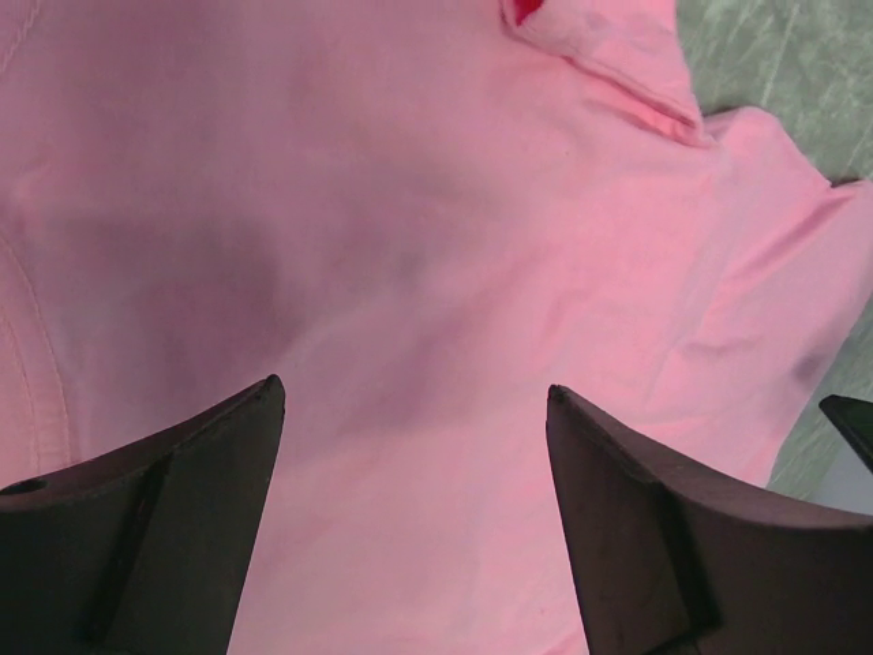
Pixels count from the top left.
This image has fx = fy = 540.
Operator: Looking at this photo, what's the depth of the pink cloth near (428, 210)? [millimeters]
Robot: 192 millimetres
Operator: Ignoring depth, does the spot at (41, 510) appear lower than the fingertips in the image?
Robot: yes
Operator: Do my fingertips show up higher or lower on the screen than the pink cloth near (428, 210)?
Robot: lower
